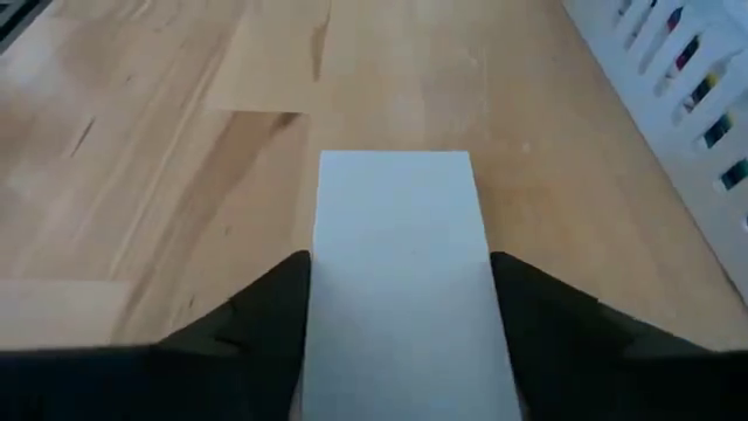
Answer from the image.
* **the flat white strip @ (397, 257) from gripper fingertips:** 8 millimeters
